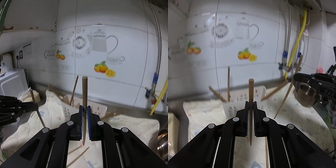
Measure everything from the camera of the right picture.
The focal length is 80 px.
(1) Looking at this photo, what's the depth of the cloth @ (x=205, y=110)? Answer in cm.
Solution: Somewhere near 32.6 centimetres.
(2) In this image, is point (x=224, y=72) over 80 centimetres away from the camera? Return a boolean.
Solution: false
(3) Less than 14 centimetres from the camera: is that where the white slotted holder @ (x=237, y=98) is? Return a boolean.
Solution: false
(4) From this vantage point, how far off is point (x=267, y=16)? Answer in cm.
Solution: It's 29.1 centimetres away.
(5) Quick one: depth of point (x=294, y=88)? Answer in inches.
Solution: Depth: 23.6 inches.
